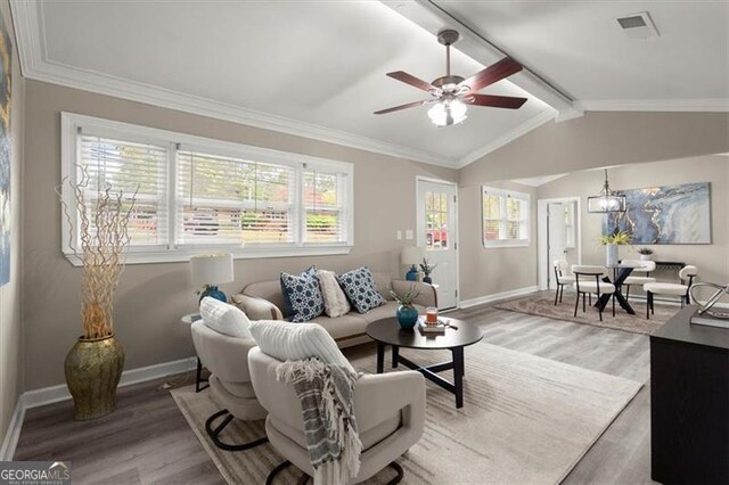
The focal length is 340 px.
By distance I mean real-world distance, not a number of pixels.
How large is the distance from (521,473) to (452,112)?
7.77 ft

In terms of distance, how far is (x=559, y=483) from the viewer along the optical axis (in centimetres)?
179

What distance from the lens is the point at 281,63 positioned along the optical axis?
10.3ft

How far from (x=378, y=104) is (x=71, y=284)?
3.45m

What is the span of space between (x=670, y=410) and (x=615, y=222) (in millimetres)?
6339

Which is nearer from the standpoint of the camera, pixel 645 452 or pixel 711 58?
pixel 645 452

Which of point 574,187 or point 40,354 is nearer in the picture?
point 40,354

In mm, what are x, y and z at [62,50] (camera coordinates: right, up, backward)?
(-2304, 1462, -2613)

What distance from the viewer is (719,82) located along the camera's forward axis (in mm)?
3293

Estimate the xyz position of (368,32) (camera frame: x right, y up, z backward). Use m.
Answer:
(0.03, 1.80, -2.94)

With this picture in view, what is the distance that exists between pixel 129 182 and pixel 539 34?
3.81 metres

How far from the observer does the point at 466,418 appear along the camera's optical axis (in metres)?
2.42

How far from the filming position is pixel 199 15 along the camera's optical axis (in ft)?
8.34

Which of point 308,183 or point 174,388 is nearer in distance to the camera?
point 174,388

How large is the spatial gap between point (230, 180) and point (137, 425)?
234 centimetres

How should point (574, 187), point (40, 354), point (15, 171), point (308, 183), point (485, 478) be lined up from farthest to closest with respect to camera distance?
point (574, 187) → point (308, 183) → point (40, 354) → point (15, 171) → point (485, 478)

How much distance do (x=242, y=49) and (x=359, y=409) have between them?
293 centimetres

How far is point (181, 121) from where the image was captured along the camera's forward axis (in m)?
3.36

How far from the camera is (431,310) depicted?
3.13 m

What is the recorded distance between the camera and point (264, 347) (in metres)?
1.69

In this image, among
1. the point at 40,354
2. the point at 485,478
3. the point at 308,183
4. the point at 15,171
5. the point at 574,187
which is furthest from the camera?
the point at 574,187

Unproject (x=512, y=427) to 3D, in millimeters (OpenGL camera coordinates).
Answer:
(993, -1245, -2309)

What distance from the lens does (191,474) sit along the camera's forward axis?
1877 millimetres
